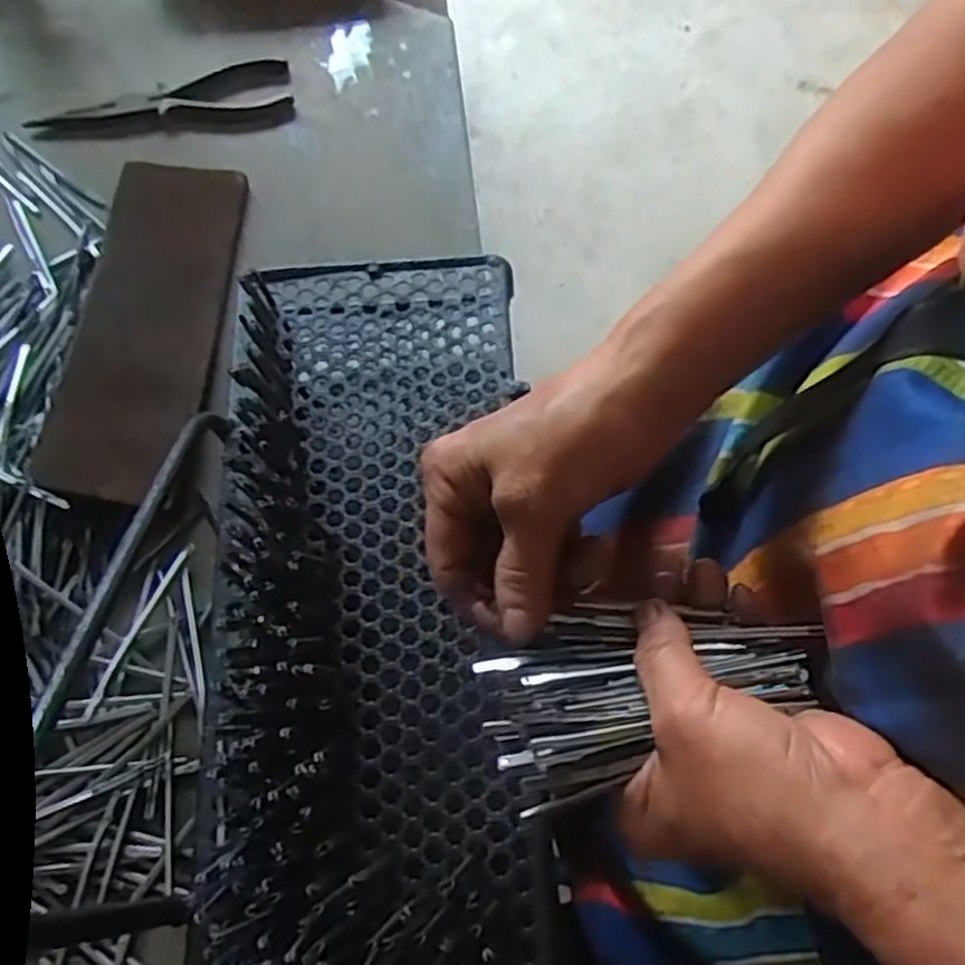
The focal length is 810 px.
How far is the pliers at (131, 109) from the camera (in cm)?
59.5
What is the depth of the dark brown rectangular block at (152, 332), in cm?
51.7
